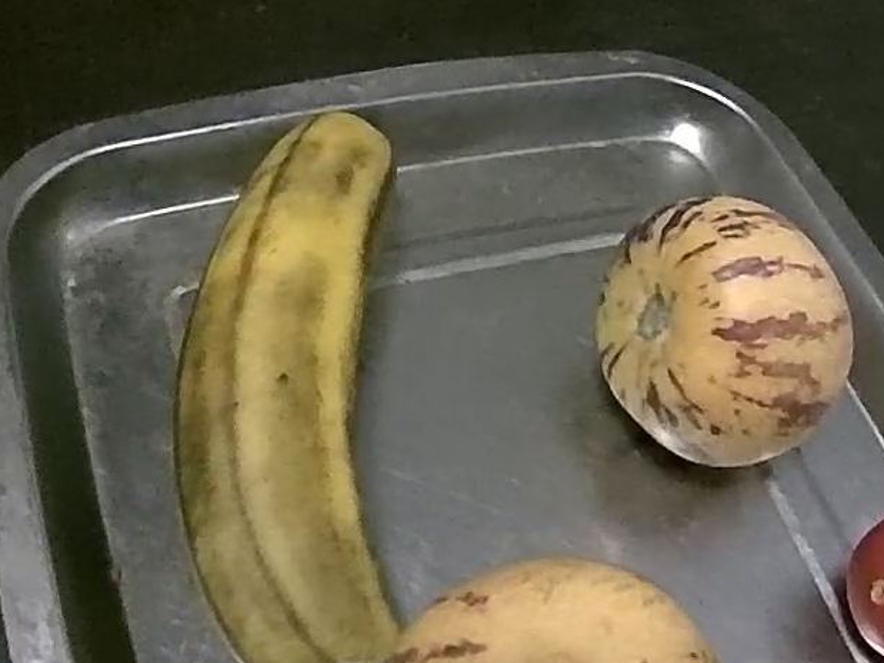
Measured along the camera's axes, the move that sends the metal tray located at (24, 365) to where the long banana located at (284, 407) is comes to 58 millimeters to the right, 9 millimeters down and 15 millimeters back.
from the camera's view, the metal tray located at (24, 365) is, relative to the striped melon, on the left.
